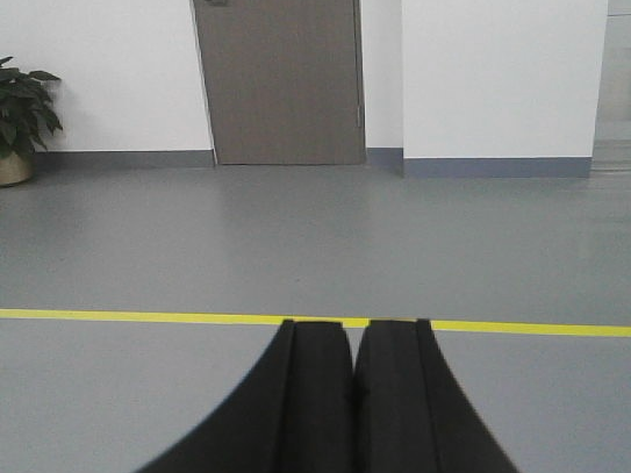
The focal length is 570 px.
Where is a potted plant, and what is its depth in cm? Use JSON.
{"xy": [27, 113], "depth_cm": 319.3}
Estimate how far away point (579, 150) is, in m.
2.933
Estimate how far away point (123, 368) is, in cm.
163.4
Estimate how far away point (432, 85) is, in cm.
289.9
